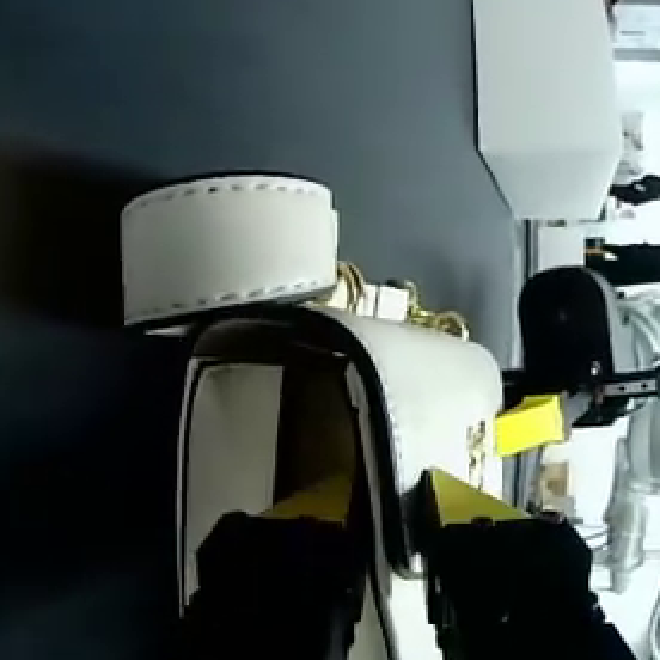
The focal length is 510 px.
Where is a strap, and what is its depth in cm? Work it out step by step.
Pixel: (230, 242)
Edge pixels: (219, 175), (236, 303)
Span in the image = √((236 − 219)² + (303 − 175)²) = 129 px
Physical span ≈ 2.2 cm
Distance from the camera = focal length × physical span ÷ span in the image = 510 × 2.2 ÷ 129 = 8.7 cm
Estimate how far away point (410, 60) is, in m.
0.297
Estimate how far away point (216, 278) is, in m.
0.082
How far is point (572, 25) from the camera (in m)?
0.469
